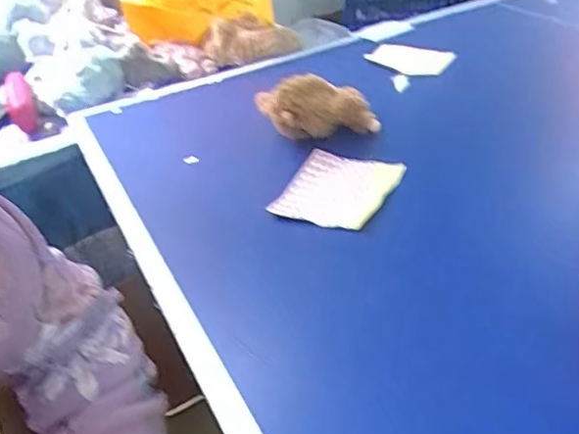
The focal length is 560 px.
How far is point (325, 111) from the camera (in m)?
0.594
